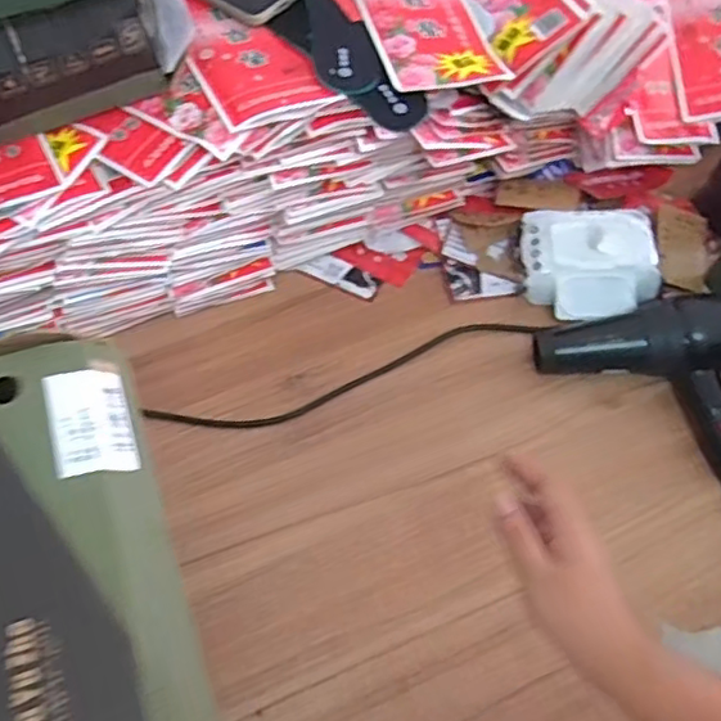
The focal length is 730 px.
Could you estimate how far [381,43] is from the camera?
72.4cm

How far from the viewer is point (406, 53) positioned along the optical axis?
2.352 feet

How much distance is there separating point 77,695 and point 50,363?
18.7cm

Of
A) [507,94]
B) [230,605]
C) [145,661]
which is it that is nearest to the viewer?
[145,661]

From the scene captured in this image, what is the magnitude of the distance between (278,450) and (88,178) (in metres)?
0.33

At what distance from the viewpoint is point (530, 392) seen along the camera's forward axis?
802 mm

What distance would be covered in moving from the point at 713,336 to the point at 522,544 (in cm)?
43.8

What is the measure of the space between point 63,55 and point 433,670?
62.8 cm

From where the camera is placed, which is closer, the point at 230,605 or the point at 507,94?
the point at 230,605

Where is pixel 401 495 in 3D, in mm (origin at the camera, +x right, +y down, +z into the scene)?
(41, 139, 757)

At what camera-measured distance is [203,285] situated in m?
0.83

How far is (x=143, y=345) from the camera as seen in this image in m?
0.80

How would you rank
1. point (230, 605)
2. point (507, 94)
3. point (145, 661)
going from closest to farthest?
1. point (145, 661)
2. point (230, 605)
3. point (507, 94)

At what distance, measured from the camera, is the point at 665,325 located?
2.548ft

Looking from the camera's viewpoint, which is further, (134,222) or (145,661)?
(134,222)

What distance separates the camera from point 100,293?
763 millimetres

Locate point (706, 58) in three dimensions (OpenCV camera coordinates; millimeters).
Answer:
(398, -349, 868)

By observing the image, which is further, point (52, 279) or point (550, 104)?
point (550, 104)

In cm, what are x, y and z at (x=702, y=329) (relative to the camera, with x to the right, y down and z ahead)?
(35.4, -3.2, 78.3)

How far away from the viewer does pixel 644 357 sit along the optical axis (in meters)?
0.78

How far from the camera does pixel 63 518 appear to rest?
377 mm

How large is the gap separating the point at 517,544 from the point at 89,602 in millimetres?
256

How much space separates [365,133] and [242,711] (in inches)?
21.88
